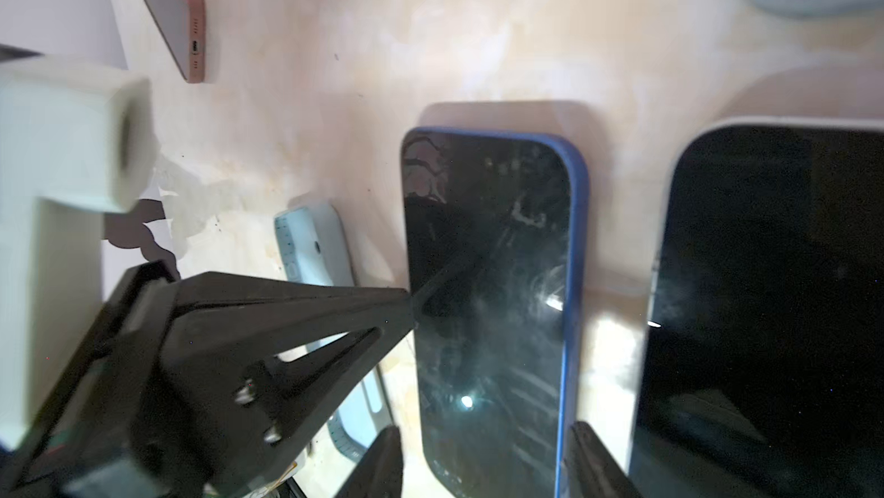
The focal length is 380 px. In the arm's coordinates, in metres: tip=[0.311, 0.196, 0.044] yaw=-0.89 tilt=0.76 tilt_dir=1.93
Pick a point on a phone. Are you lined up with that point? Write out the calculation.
Phone: at (496, 190)
Going straight down, the gripper lands at: (546, 395)
Gap right in the image ~ -0.018 m
Gap up in the image ~ 0.057 m
Image right, in the arm's axes = (cos(yaw), sin(yaw)) = (cos(-0.89), sin(-0.89)) = (0.629, -0.777)
Image up, in the arm's axes = (-sin(yaw), cos(yaw)) = (0.777, 0.629)
Move = gap right * image right + gap up * image up = -0.018 * (0.629, -0.777) + 0.057 * (0.777, 0.629) = (0.033, 0.050) m
Goal = tip + move = (0.311, 0.196) + (0.033, 0.050) = (0.344, 0.246) m
Length of the move = sqrt(0.033**2 + 0.050**2) = 0.060 m
Lined up (within 0.02 m)? 0.060 >= 0.02, so no
